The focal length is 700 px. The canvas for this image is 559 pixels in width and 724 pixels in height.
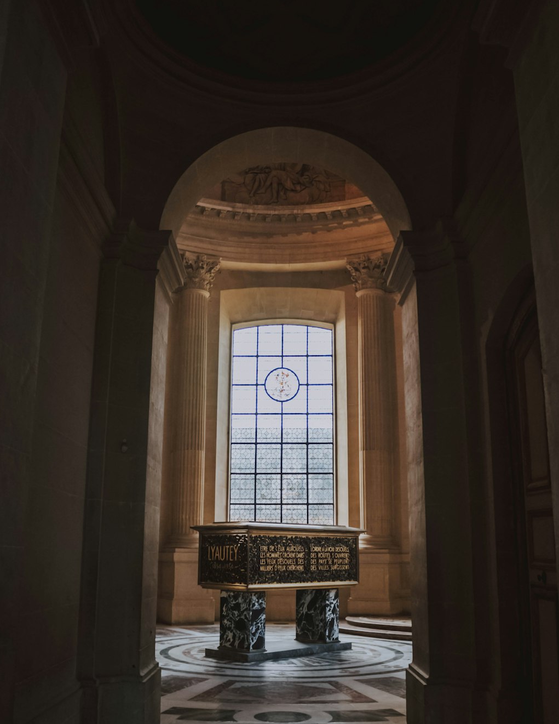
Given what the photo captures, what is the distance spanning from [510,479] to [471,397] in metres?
0.87

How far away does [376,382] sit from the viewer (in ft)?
51.4

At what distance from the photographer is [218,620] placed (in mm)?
15376

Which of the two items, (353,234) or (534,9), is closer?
(534,9)

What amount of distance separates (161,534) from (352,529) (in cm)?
563

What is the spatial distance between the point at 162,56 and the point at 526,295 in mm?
4471

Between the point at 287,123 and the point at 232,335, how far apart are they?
10.7 m

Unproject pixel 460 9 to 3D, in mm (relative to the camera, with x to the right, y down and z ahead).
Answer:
(1744, -3399, 6718)

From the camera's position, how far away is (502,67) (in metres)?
6.54

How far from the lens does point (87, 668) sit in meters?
6.10

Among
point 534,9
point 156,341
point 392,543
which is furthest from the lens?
point 392,543

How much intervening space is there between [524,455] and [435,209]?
9.18 ft

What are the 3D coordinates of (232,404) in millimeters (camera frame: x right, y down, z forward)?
(-1197, 1070, 17754)

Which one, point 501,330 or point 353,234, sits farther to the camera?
point 353,234

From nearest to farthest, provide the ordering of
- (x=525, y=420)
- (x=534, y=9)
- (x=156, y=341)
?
(x=534, y=9), (x=525, y=420), (x=156, y=341)

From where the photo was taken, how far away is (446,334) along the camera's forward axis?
7.01m

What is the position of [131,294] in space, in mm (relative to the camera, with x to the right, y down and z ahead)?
(-1504, -689, 7059)

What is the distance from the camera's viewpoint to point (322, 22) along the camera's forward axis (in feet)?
24.2

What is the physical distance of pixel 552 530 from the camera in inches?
211

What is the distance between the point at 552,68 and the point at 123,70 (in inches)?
183

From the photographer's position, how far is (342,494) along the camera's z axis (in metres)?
16.5

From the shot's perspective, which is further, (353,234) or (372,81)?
(353,234)

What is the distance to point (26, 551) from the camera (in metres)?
4.95
